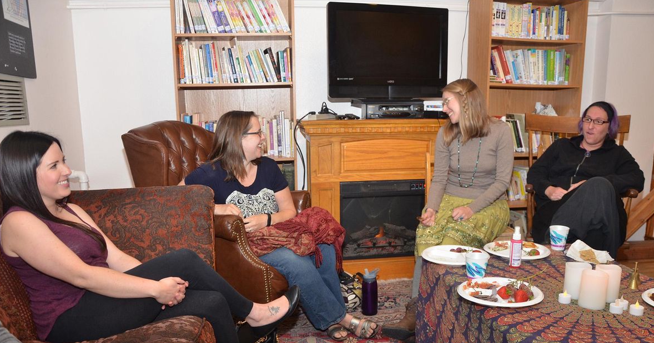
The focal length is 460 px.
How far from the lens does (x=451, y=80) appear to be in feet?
11.2

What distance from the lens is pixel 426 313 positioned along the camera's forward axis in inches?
69.2

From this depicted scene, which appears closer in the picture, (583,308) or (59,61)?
(583,308)

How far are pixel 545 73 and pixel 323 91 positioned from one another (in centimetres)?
159

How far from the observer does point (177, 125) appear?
8.43ft

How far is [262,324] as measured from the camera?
1785 millimetres

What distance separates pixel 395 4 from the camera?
10.6 ft

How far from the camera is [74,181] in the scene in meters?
2.89

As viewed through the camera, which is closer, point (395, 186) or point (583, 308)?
point (583, 308)

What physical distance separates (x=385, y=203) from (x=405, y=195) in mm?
135

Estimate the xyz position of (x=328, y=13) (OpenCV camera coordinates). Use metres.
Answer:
(0.01, -1.00, 2.88)

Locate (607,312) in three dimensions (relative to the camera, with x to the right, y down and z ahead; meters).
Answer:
(0.78, 0.39, 1.29)

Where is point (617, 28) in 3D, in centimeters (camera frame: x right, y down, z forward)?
(210, -104, 333)

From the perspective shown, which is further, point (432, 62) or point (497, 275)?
point (432, 62)

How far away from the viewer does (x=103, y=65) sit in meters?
3.04

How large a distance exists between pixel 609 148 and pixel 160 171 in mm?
2420

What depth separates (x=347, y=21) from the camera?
9.64ft

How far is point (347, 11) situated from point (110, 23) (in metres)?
1.56

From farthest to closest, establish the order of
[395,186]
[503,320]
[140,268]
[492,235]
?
1. [395,186]
2. [492,235]
3. [140,268]
4. [503,320]

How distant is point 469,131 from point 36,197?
6.31 ft

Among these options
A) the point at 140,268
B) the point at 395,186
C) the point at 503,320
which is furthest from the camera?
the point at 395,186

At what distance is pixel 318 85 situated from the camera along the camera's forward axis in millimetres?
3250

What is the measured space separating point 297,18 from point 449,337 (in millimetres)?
2365
